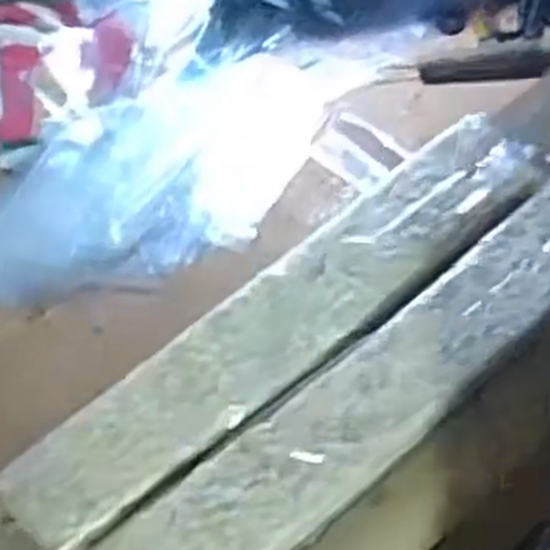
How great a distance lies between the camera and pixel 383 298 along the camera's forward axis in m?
0.60

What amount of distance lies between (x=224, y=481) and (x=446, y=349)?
14.5 cm

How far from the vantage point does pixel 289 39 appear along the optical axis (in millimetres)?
908

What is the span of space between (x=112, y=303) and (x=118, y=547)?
10.73 inches

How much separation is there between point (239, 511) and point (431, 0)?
1.837 ft

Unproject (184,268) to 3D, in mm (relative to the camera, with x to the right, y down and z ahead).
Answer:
(-70, -6, 784)

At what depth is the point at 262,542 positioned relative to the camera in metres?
0.54

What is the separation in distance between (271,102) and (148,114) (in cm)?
11.0

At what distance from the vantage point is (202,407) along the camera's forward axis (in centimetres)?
57.7

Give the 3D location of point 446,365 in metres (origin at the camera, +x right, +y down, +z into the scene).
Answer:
(0.100, 0.052, 0.562)

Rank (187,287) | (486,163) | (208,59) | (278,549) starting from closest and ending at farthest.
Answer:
(278,549)
(486,163)
(187,287)
(208,59)

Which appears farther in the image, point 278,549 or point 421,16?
point 421,16

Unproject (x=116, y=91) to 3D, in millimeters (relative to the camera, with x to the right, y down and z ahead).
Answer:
(-144, -170, 906)

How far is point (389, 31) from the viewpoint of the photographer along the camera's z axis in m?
0.90

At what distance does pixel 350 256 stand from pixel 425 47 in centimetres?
33.9

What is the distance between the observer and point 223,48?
925mm

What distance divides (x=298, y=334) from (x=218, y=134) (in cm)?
32.3

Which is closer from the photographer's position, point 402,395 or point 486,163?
point 402,395

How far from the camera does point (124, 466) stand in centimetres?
57.0

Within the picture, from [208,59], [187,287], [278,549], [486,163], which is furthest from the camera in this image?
[208,59]

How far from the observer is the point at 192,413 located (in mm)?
577

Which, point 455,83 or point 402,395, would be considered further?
point 455,83

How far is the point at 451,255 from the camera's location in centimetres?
60.4
